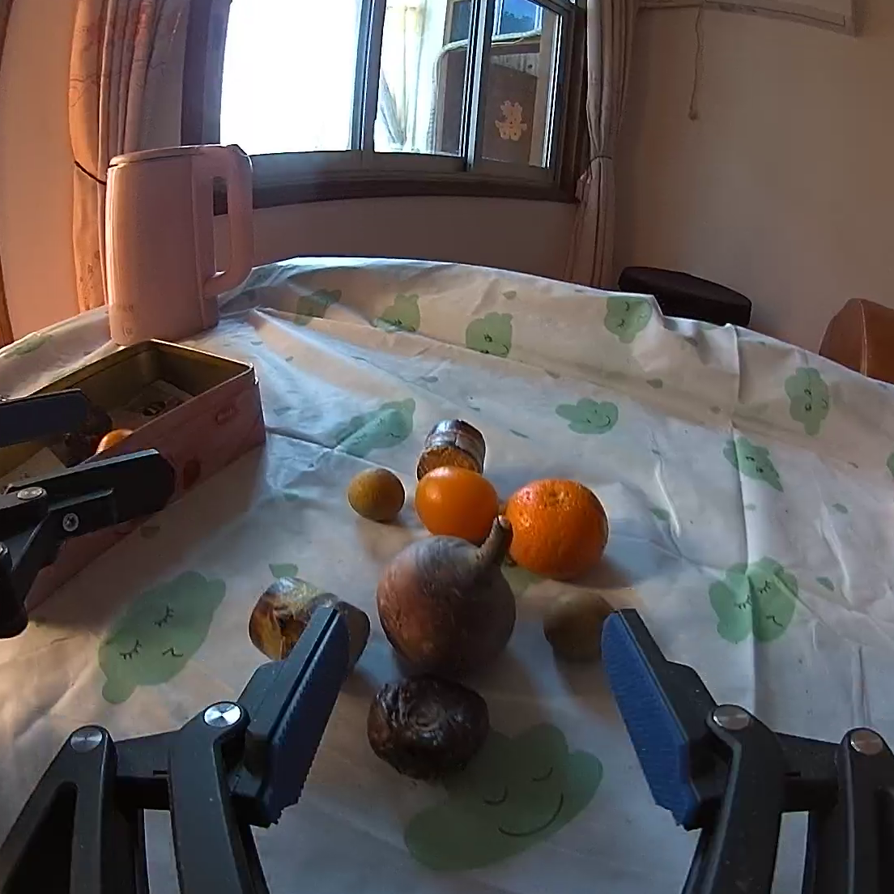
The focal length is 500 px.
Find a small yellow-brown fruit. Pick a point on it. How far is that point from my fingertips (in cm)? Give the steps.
Where the fingertips would meet: at (477, 623), depth: about 12.9 cm
Small yellow-brown fruit: at (376, 494), depth: about 23.3 cm
Ahead = object depth - fingertip depth = 23.3 - 12.9 = 10.4 cm
Right of the fingertips: about -4.7 cm
Down from the fingertips: about -3.3 cm
Total distance = sqrt(ahead^2 + right^2 + down^2) = sqrt(10.4^2 + (-4.7)^2 + (-3.3)^2) = 11.9 cm
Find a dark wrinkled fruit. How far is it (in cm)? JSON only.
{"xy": [427, 727], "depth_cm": 13.2}
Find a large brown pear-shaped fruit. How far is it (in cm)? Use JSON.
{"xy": [448, 606], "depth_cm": 15.1}
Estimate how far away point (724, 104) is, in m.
1.62
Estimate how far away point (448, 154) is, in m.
1.58
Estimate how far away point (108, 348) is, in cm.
43.0
